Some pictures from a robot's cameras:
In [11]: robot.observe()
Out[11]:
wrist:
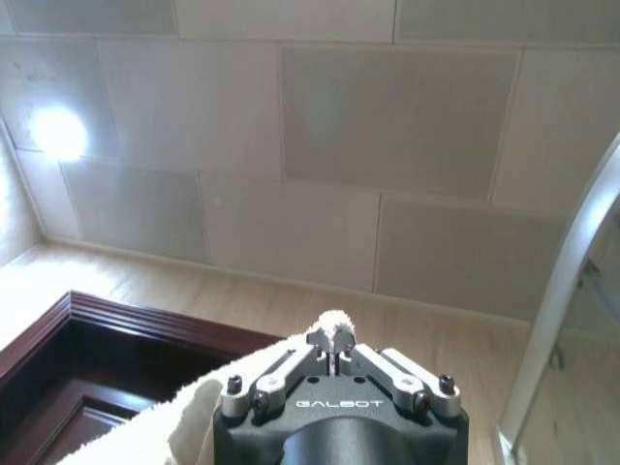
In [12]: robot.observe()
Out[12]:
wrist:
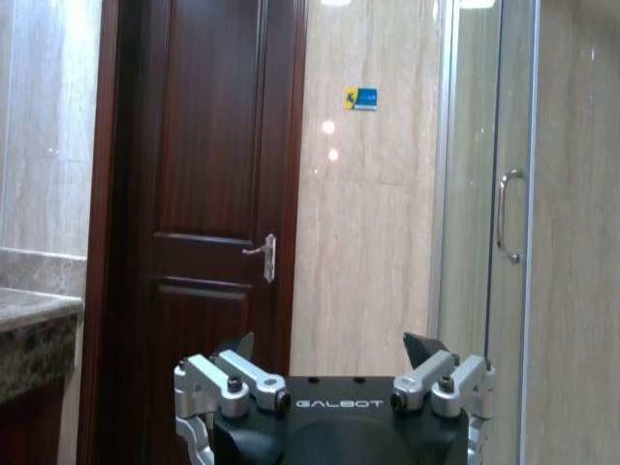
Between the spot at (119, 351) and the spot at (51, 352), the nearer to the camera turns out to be the spot at (51, 352).
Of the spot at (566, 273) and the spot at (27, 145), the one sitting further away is the spot at (27, 145).
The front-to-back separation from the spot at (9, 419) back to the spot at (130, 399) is 27 centimeters.
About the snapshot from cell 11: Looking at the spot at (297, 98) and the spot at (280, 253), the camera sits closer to the spot at (297, 98).
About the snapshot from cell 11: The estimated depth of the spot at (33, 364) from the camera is 89 centimeters.
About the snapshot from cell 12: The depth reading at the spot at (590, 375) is 111 centimeters.
